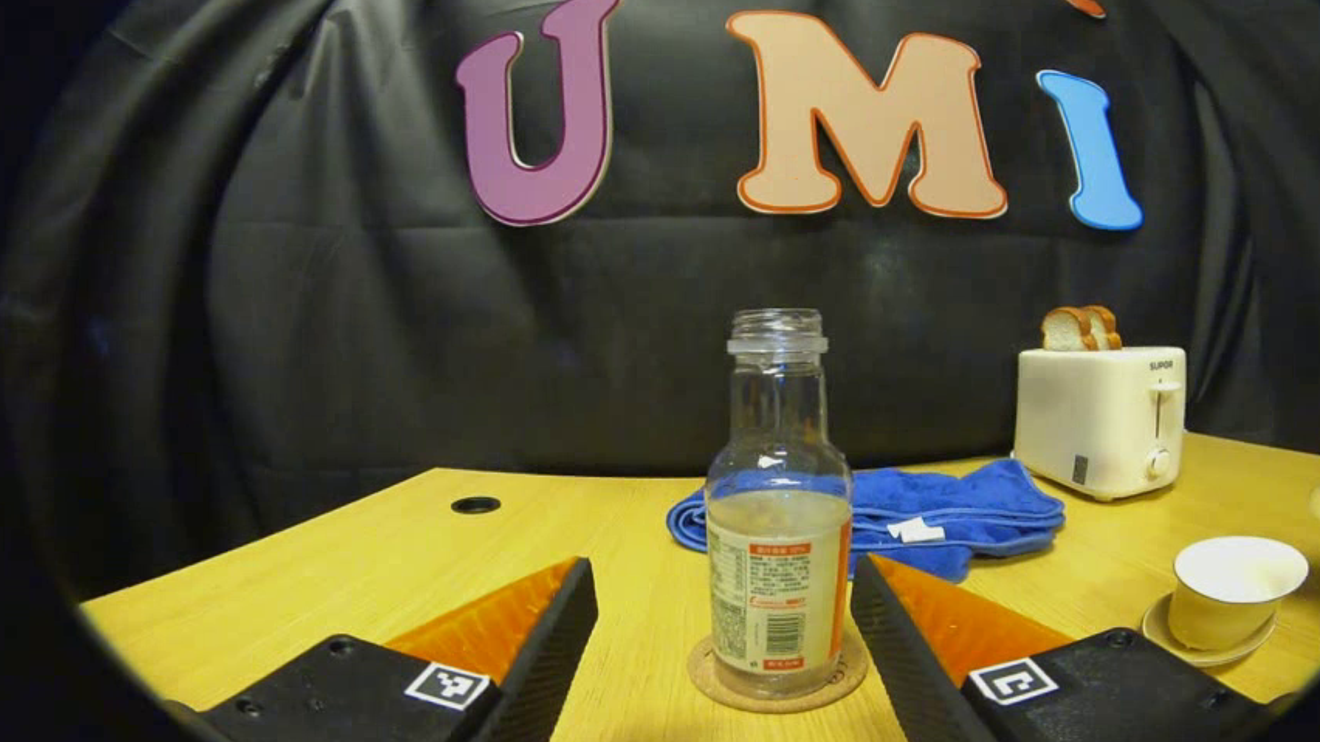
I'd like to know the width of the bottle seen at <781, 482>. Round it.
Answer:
6 cm
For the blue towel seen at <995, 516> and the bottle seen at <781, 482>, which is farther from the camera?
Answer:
The blue towel
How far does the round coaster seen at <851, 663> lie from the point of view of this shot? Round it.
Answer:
20 cm
